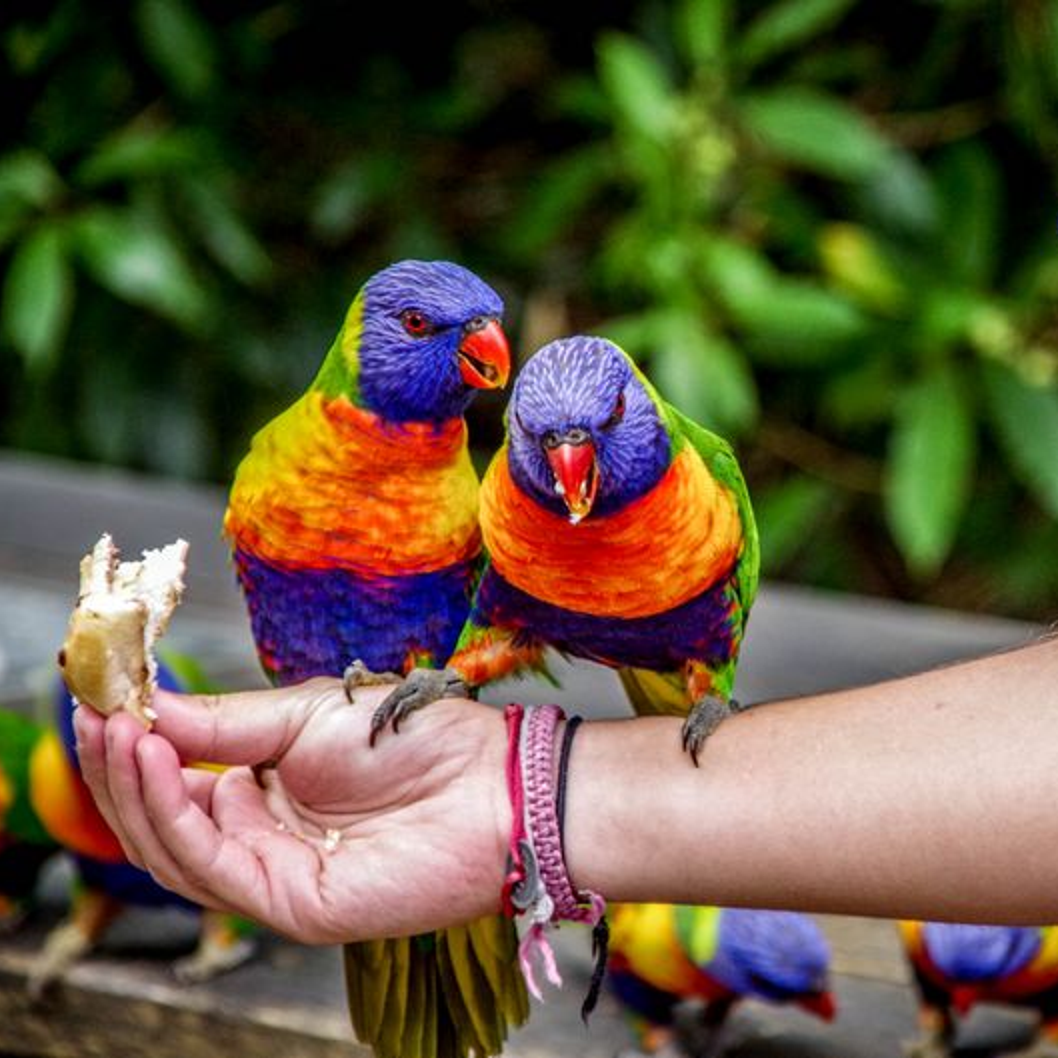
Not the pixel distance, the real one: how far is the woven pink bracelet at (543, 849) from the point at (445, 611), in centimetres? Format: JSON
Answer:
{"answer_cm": 9.3}
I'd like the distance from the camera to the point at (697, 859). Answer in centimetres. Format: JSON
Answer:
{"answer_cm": 83.5}
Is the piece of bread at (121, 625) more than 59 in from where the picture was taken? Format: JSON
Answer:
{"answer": false}
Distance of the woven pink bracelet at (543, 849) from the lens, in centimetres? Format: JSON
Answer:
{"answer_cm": 83.2}
